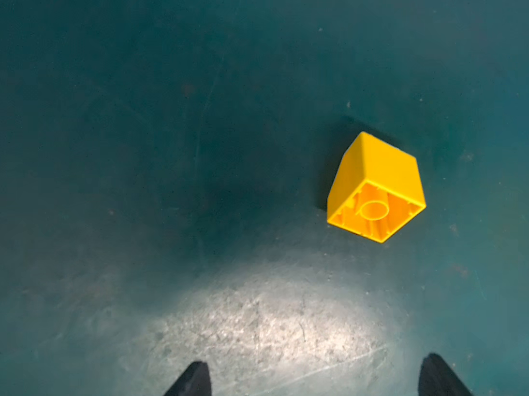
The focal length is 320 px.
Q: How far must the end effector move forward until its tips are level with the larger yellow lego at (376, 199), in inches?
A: 2.4 in.
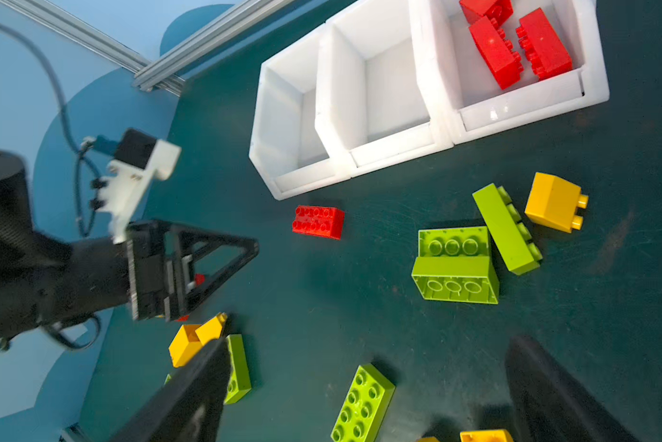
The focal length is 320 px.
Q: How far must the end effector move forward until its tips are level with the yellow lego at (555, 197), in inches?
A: 5.9 in.
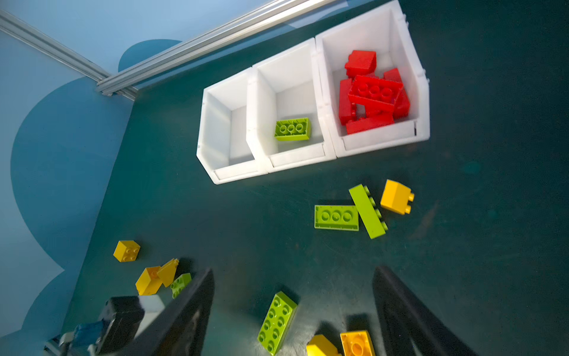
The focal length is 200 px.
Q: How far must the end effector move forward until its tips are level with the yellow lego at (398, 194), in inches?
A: 6.1 in.
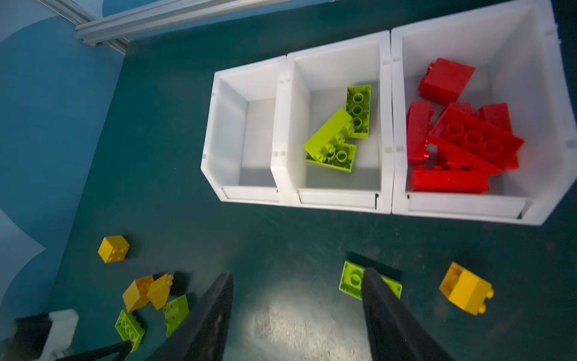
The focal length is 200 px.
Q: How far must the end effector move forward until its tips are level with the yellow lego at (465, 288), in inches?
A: 2.6 in.
